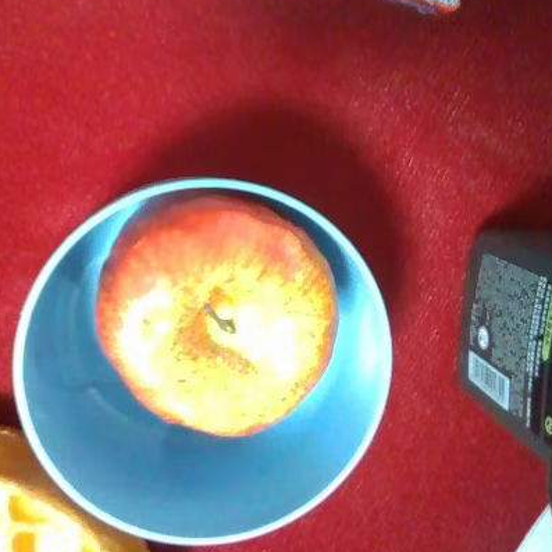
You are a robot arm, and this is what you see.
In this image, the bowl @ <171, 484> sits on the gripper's left.
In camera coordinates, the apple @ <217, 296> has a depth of 234 millimeters.
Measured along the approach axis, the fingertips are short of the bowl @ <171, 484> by 124 millimeters.
